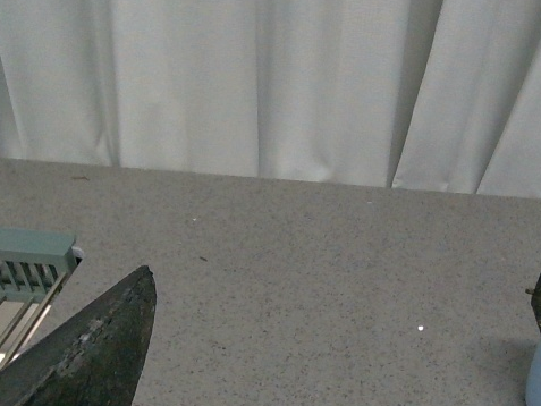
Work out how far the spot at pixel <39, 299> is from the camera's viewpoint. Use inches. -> Approximately 19.6 inches
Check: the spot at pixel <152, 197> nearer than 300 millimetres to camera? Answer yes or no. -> No
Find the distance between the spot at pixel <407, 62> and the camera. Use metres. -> Approximately 0.568 metres
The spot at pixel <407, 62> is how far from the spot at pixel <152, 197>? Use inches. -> Approximately 14.9 inches
